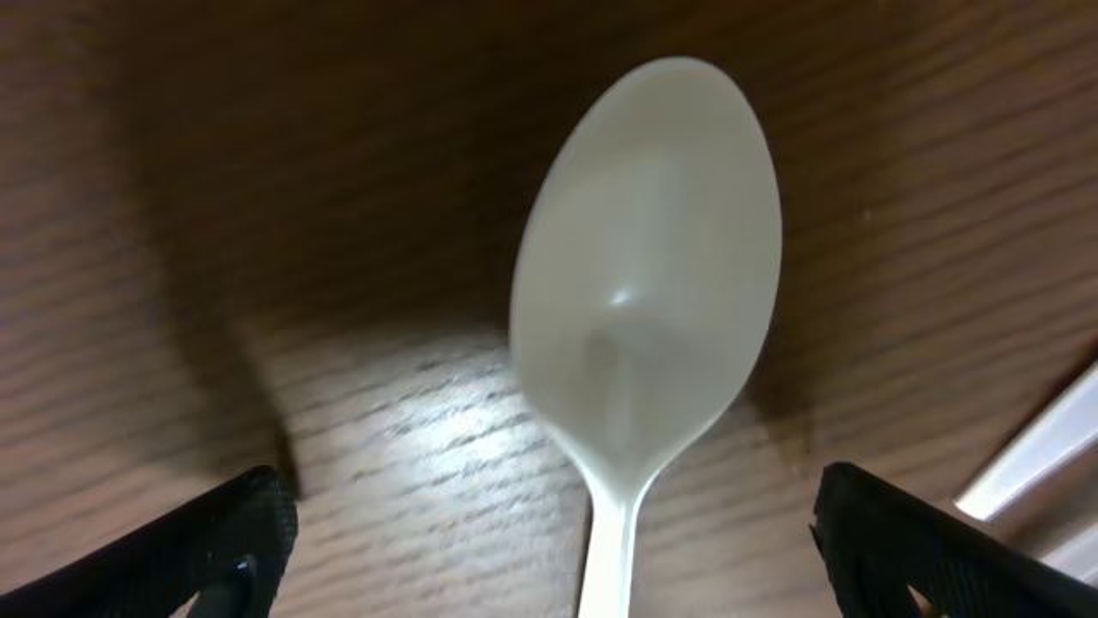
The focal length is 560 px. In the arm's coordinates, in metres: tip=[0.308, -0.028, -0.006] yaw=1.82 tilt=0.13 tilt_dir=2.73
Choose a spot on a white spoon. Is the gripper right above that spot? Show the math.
White spoon: pixel (649, 256)
Going straight down, the gripper lands at: (539, 483)
Error right in the image ≈ 0.016 m
Error up in the image ≈ 0.043 m
Image right, in the arm's axes = (cos(yaw), sin(yaw)) = (cos(1.82), sin(1.82)) = (-0.247, 0.969)
Image up, in the arm's axes = (-sin(yaw), cos(yaw)) = (-0.969, -0.247)
Move = error right × image right + error up × image up = 0.016 × (-0.247, 0.969) + 0.043 × (-0.969, -0.247) = (-0.046, 0.005) m
New position = tip + move = (0.308, -0.028) + (-0.046, 0.005) = (0.262, -0.023) m
Distance to move = √((-0.046)² + 0.005²) = 0.046 m
Lined up (within 0.02 m)? 0.046 ≥ 0.02, so no
